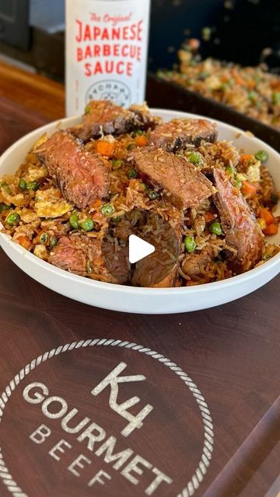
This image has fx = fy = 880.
Would a 0.009 m slot accommodate the scrambled egg piece at (50,203) widthwise?
Answer: No.
How far is the sliced steak at (238,224) from the scrambled egg piece at (50,203)?
Answer: Approx. 0.127 m.
